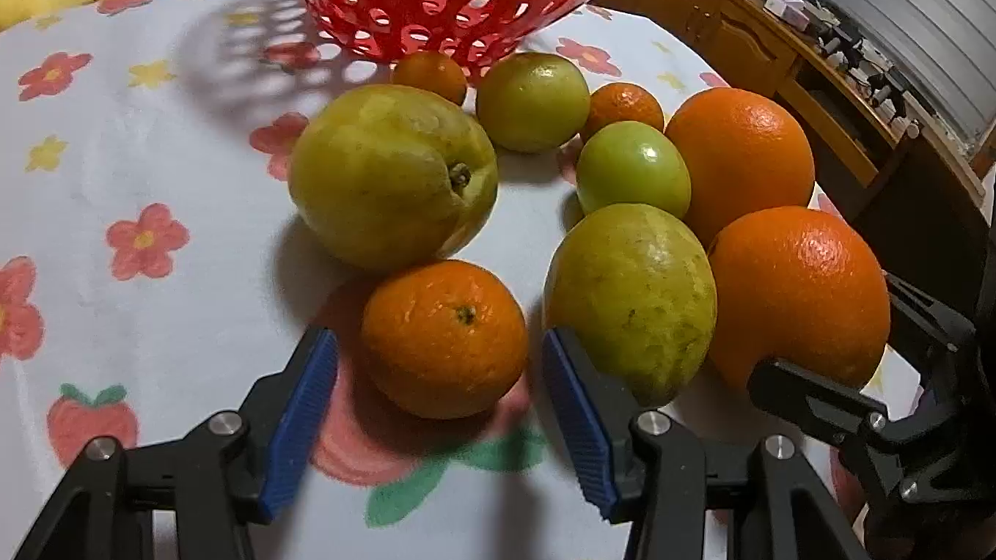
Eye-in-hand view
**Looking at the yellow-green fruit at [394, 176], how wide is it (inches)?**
2 inches

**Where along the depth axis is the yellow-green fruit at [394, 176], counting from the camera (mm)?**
112 millimeters

